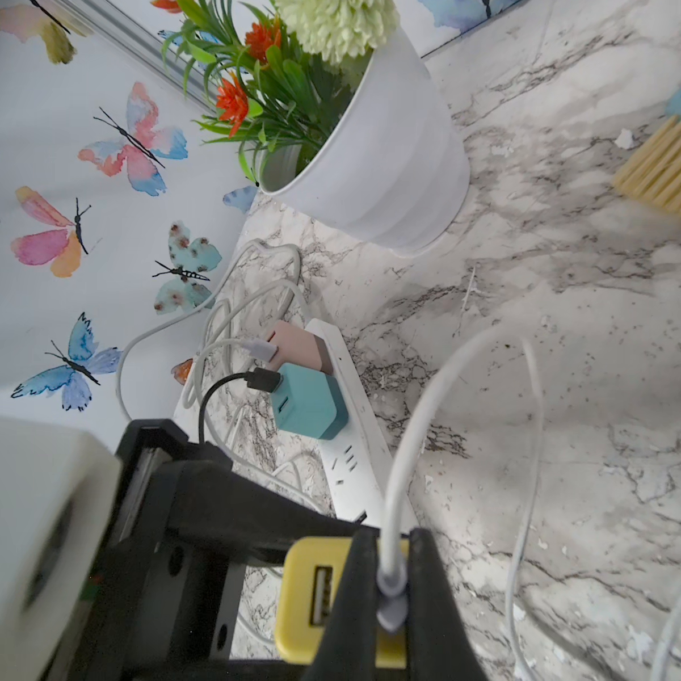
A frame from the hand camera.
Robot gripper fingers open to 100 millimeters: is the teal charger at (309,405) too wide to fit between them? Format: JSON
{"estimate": false}

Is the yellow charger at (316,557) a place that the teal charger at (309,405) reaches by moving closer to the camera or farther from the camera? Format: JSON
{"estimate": "closer"}

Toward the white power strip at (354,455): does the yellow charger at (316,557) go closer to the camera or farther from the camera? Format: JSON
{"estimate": "farther"}

